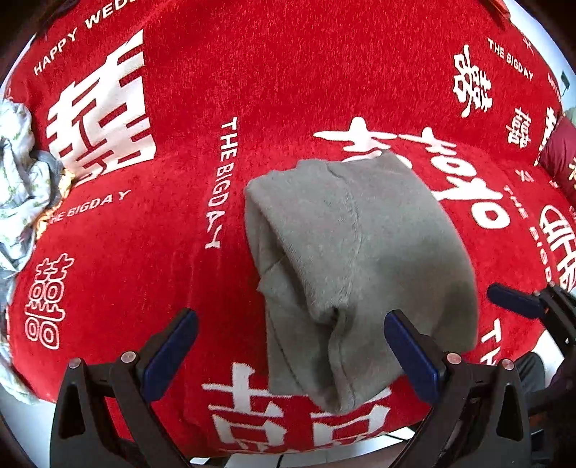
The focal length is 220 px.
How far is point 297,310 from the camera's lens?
0.567 feet

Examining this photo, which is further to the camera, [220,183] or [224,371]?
[220,183]

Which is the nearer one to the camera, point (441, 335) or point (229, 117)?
point (441, 335)

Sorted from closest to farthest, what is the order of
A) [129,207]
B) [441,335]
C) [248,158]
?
[441,335]
[129,207]
[248,158]

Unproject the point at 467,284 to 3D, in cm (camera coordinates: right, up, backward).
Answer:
(16.8, -3.5, -15.9)

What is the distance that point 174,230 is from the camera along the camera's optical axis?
290mm

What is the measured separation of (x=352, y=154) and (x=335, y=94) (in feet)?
0.437

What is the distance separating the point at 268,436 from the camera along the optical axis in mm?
164

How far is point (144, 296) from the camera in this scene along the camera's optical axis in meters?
0.229

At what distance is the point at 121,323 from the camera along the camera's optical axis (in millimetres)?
204

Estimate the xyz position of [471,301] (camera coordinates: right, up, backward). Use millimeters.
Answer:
(171, -51, -153)

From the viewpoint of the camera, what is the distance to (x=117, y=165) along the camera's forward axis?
38.9 centimetres

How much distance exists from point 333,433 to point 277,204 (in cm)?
23.8

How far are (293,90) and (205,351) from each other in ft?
1.421

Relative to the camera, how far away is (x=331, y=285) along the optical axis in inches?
6.40

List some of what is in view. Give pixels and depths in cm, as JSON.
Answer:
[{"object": "red plush cloth", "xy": [295, 82], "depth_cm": 32.8}]

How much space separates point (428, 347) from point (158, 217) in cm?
35.6

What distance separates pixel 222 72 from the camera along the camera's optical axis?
295mm
